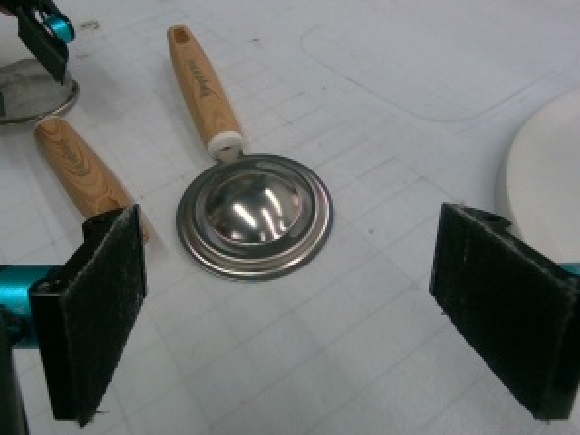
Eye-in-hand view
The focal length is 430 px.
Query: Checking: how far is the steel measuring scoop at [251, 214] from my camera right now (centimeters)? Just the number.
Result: 19.6
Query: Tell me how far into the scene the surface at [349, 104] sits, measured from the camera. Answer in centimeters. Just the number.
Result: 25.9
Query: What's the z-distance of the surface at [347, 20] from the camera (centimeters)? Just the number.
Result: 33.0
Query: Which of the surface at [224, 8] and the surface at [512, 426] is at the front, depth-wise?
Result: surface at [512, 426]
